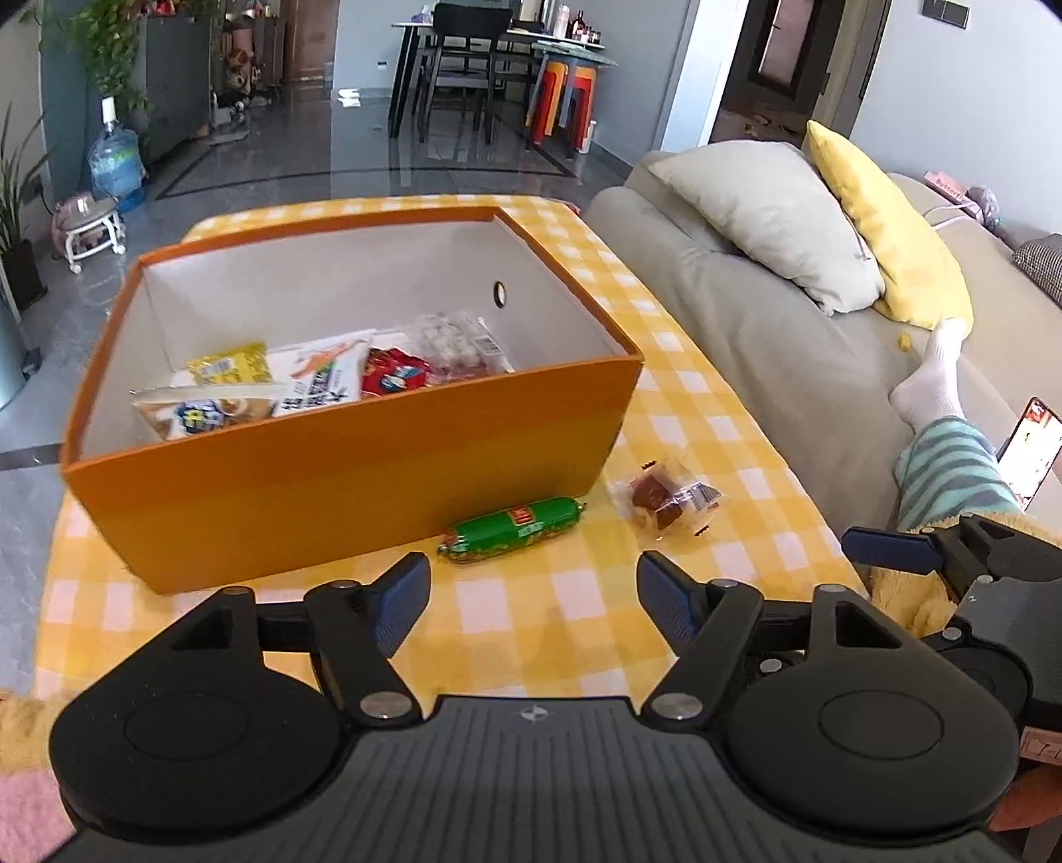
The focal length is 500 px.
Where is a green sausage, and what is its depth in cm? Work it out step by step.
Location: (515, 530)
Endpoints: (439, 550), (585, 508)
Span in the image = sqrt((585 - 439)^2 + (550 - 508)^2) = 152 px
Actual span ≈ 9.2 cm
Depth = focal length * actual span / span in the image = 500 * 9.2 / 152 = 30.3 cm
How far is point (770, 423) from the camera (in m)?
0.566
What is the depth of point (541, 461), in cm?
27.7
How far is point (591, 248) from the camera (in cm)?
61.9
